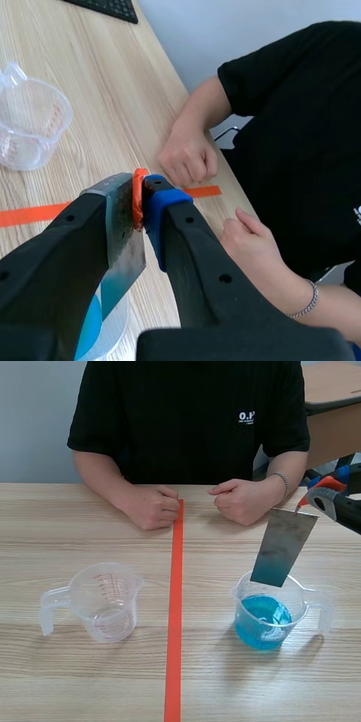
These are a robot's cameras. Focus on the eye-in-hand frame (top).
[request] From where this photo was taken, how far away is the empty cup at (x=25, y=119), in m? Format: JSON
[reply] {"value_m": 0.383}
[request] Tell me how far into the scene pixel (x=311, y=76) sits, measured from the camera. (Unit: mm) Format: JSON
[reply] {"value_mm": 521}
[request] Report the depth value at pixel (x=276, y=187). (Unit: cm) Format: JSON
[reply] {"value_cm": 57.3}
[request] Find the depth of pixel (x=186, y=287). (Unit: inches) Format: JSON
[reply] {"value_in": 3.1}
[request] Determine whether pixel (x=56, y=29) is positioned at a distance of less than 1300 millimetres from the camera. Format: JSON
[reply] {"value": true}
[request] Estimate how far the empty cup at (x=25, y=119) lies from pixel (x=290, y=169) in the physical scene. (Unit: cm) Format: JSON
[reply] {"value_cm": 44.7}
